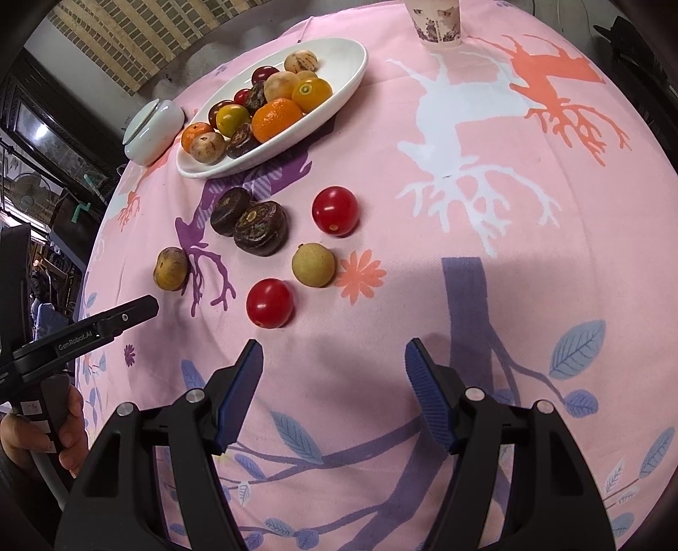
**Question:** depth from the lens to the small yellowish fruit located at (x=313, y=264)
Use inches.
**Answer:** It's 5.9 inches away.

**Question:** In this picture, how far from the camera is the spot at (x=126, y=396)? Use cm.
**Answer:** Maybe 21.6 centimetres.

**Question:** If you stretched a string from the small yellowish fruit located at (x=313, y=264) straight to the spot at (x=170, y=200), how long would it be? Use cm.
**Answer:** Straight line: 25.1 centimetres.

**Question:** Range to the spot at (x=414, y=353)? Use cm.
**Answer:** Looks like 10.6 centimetres.

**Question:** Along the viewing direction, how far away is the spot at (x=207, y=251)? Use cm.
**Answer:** It's roughly 21.8 centimetres from the lens.

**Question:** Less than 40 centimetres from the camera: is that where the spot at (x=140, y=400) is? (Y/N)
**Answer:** Y

